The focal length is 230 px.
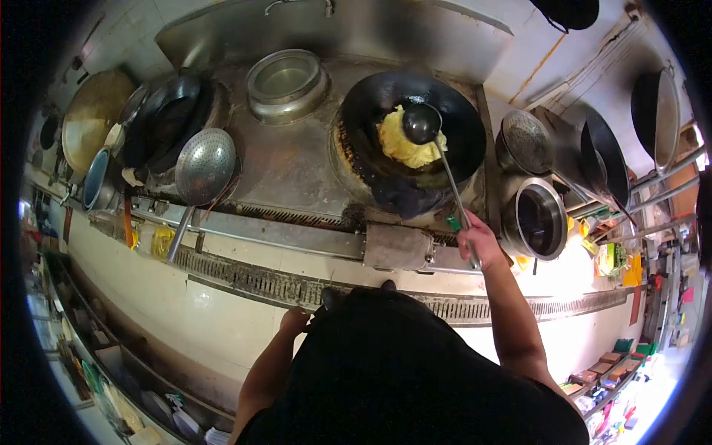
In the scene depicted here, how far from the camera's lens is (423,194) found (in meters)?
0.52

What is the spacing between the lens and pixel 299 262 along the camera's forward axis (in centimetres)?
136.1

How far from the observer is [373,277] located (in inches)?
55.05

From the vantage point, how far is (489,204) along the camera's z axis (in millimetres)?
761

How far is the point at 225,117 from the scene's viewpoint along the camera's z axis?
2.530 feet

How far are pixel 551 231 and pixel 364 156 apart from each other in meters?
0.74

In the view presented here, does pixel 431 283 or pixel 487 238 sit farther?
pixel 431 283

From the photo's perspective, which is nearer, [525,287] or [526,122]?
[526,122]

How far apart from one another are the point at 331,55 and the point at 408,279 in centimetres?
134.9

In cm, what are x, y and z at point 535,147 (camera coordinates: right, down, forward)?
(69.6, -30.4, 72.0)

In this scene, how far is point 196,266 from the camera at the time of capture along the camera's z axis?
1277 millimetres

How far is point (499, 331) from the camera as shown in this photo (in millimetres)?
381

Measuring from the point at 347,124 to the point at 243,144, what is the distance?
1.408 feet

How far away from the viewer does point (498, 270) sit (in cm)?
42.1

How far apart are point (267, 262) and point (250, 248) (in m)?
0.15

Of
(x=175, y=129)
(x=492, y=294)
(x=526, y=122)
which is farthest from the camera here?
(x=526, y=122)

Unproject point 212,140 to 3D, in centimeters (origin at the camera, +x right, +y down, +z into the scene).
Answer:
(-59.1, -30.5, 67.8)

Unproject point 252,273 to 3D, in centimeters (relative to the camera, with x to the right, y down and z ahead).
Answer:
(-74.9, 33.7, 131.5)

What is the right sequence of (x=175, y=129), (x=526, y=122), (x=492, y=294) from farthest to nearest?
1. (x=526, y=122)
2. (x=175, y=129)
3. (x=492, y=294)

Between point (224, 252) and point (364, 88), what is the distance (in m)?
1.34

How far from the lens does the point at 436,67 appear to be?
874mm

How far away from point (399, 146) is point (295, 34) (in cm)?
91.4
